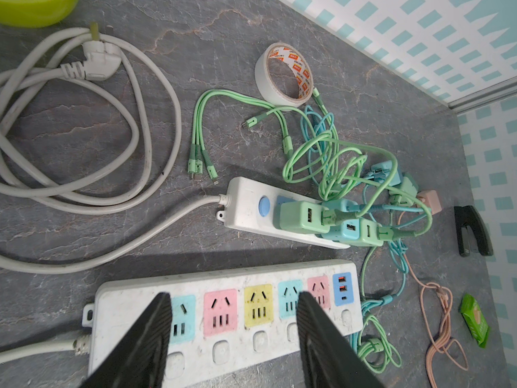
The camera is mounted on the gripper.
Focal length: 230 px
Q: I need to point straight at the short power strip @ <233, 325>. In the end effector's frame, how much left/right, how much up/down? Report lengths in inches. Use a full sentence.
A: The in-plane displacement from the gripper axis to the short power strip @ <233, 325> amounts to 0.1 inches right and 4.9 inches down.
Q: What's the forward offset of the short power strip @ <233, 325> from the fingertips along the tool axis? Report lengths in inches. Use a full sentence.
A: Moving straight along its axis, the tool tip reaches the level of the short power strip @ <233, 325> after 2.7 inches.
